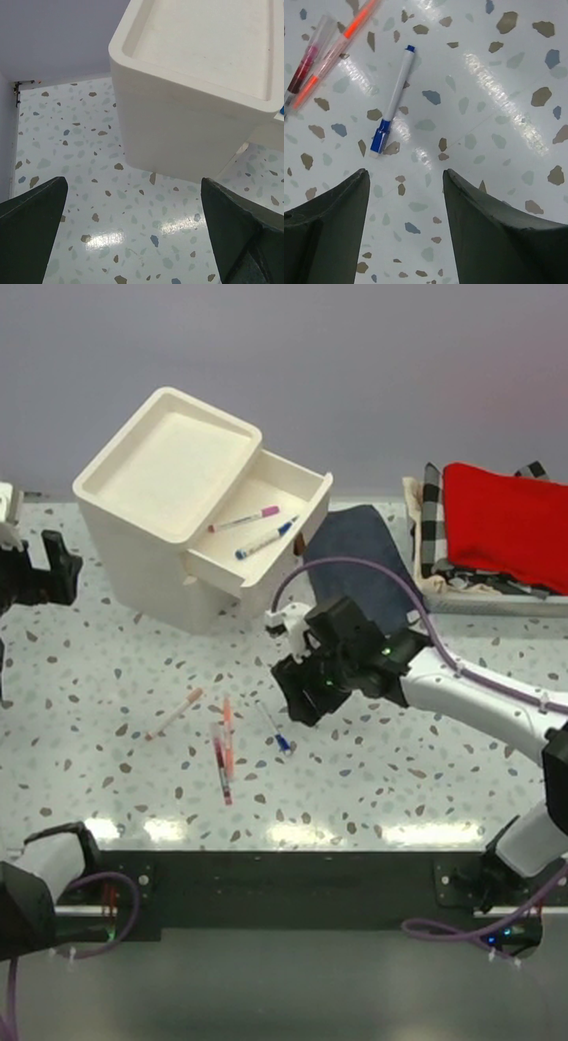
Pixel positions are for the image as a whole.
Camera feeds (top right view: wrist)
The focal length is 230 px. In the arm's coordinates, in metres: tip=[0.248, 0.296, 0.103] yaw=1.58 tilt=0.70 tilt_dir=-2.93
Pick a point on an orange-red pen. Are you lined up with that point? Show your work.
Orange-red pen: at (340, 44)
Where the gripper would land if it went straight down: (421, 146)
Gap right in the image ≈ -0.076 m
Gap up in the image ≈ 0.098 m
Image right, in the arm's axes = (cos(yaw), sin(yaw)) = (cos(1.58), sin(1.58)) = (-0.009, 1.000)
Image up, in the arm's axes = (-sin(yaw), cos(yaw)) = (-1.000, -0.009)
Move = gap right · image right + gap up · image up = -0.076 · (-0.009, 1.000) + 0.098 · (-1.000, -0.009) = (-0.097, -0.077) m
Goal = tip + move = (0.248, 0.296) + (-0.097, -0.077) = (0.151, 0.219) m
Distance to move = √((-0.097)² + (-0.077)²) = 0.124 m
Lined up (within 0.02 m)? 0.124 ≥ 0.02, so no
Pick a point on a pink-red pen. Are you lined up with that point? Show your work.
Pink-red pen: at (296, 80)
Where the gripper would land if it went straight down: (421, 146)
Gap right in the image ≈ -0.125 m
Gap up in the image ≈ 0.065 m
Image right, in the arm's axes = (cos(yaw), sin(yaw)) = (cos(1.58), sin(1.58)) = (-0.009, 1.000)
Image up, in the arm's axes = (-sin(yaw), cos(yaw)) = (-1.000, -0.009)
Move = gap right · image right + gap up · image up = -0.125 · (-0.009, 1.000) + 0.065 · (-1.000, -0.009) = (-0.064, -0.126) m
Goal = tip + move = (0.248, 0.296) + (-0.064, -0.126) = (0.184, 0.170) m
Distance to move = √((-0.064)² + (-0.126)²) = 0.141 m
Lined up (within 0.02 m)? 0.141 ≥ 0.02, so no
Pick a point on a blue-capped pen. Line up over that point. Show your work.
Blue-capped pen: at (395, 103)
Where the gripper would land if it went straight down: (421, 146)
Gap right in the image ≈ -0.025 m
Gap up in the image ≈ 0.042 m
Image right, in the arm's axes = (cos(yaw), sin(yaw)) = (cos(1.58), sin(1.58)) = (-0.009, 1.000)
Image up, in the arm's axes = (-sin(yaw), cos(yaw)) = (-1.000, -0.009)
Move = gap right · image right + gap up · image up = -0.025 · (-0.009, 1.000) + 0.042 · (-1.000, -0.009) = (-0.042, -0.025) m
Goal = tip + move = (0.248, 0.296) + (-0.042, -0.025) = (0.206, 0.271) m
Distance to move = √((-0.042)² + (-0.025)²) = 0.049 m
Lined up to begin with (within 0.02 m)? 0.049 ≥ 0.02, so no
